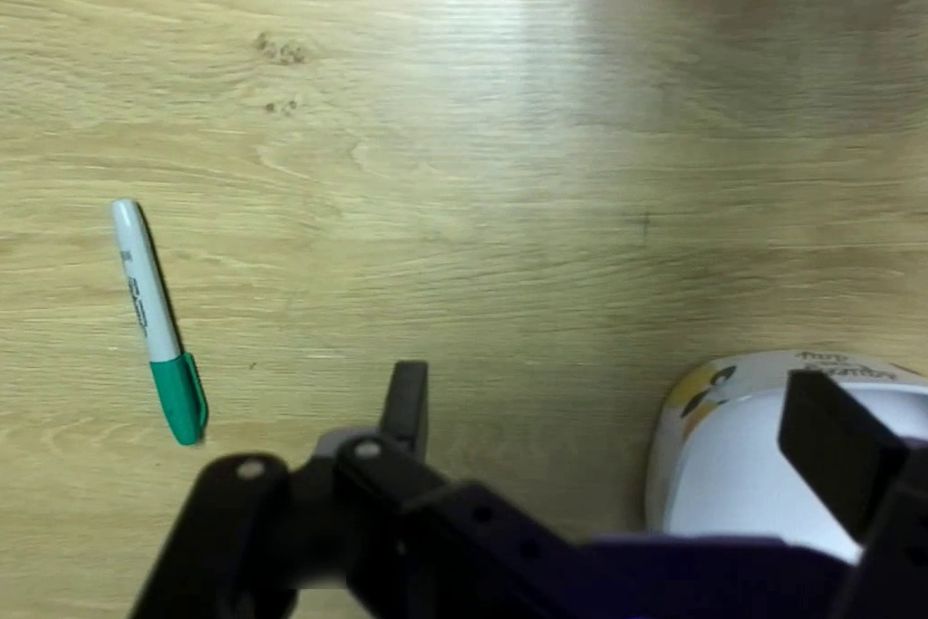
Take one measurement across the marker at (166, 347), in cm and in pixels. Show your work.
True size ≈ 13.6 cm
Edges: (124, 198), (194, 442)
Apparent size = √((194 − 124)² + (442 − 198)²) = 254 px
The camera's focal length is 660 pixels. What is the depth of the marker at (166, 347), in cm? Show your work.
Depth = focal length × true size ÷ apparent size = 660 × 13.6 ÷ 254 = 35.3 cm
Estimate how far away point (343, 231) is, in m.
0.35
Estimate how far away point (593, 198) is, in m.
0.34
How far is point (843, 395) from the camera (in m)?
0.14
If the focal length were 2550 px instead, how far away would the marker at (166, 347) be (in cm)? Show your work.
Depth = focal length × true size ÷ apparent size = 2550 × 13.6 ÷ 254 = 136.5 cm
